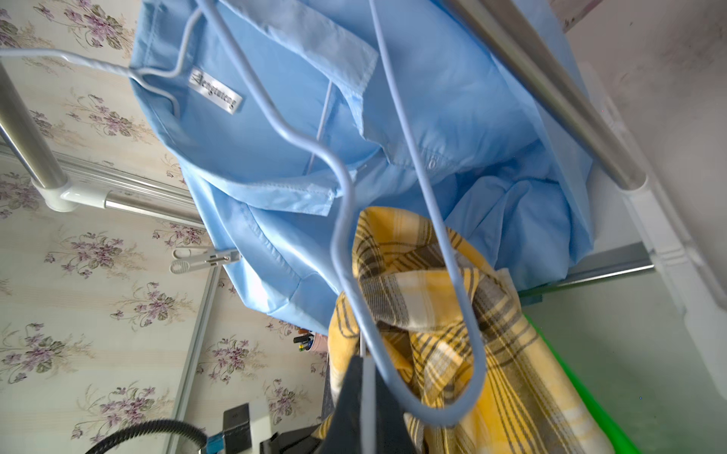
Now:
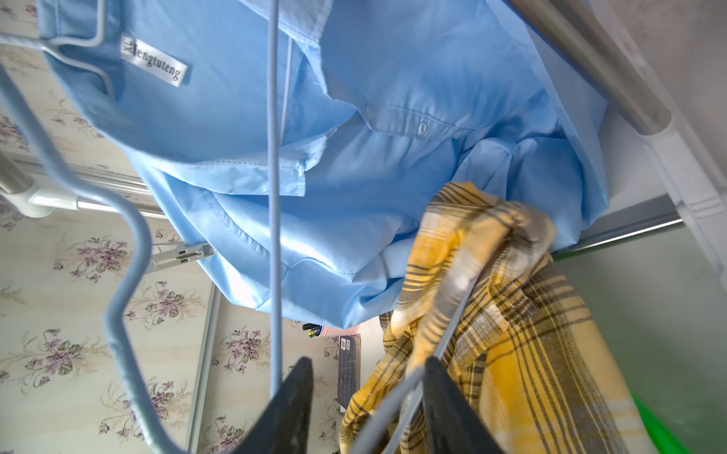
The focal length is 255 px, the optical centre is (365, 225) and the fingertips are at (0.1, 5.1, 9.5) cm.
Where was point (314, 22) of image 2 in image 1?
[360, 79]
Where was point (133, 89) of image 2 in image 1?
[193, 111]
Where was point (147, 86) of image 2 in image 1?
[205, 110]
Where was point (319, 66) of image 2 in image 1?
[360, 114]
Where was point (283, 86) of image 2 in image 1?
[318, 119]
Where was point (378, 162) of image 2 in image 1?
[391, 191]
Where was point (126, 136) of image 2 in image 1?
[190, 154]
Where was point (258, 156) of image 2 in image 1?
[298, 181]
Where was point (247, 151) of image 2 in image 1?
[286, 176]
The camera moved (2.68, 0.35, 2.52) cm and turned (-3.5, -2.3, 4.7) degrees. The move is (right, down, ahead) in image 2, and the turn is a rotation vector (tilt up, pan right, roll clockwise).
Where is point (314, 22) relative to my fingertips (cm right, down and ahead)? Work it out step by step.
In image 1: (360, 79)
Lens distortion: small
With the camera's turn undone = (360, 79) rotated by (3.5, 2.3, -4.7) degrees = (357, 58)
Disparity in x = 357 − 314 = 43 px
Pixels from centre = 357 − 365 = -8 px
Depth = (focal length × move right − pixels from centre × move ahead) ÷ disparity = (255 × 2.68 − (-8) × 2.52) ÷ 43 = (683.4 − (-20.16)) ÷ 43 = 703.56 ÷ 43 = 16.4 cm
Right of the camera ≈ -3.3 cm
Down from the camera ≈ -12.3 cm
From the fingertips = (right, down, depth) − fingertips = (-3.3, -12.3, 16.4) − (0.1, 5.1, 9.5) = (-3.4, -17.4, 6.9) cm
Is that point where the fingertips would close? no
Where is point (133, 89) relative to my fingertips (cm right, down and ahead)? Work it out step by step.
In image 1: (193, 111)
Lens distortion: small
With the camera's turn undone = (193, 111) rotated by (3.5, 2.3, -4.7) degrees = (194, 109)
Disparity in x = 194 − 133 = 61 px
Pixels from centre = 194 − 365 = -171 px
Depth = (focal length × move right − pixels from centre × move ahead) ÷ disparity = (255 × 2.68 − (-171) × 2.52) ÷ 61 = (683.4 − (-430.92)) ÷ 61 = 1114.32 ÷ 61 = 18.3 cm
Right of the camera ≈ -16.8 cm
Down from the camera ≈ -9.2 cm
From the fingertips = (right, down, depth) − fingertips = (-16.8, -9.2, 18.3) − (0.1, 5.1, 9.5) = (-16.9, -14.3, 8.8) cm
Is that point where the fingertips would close? no
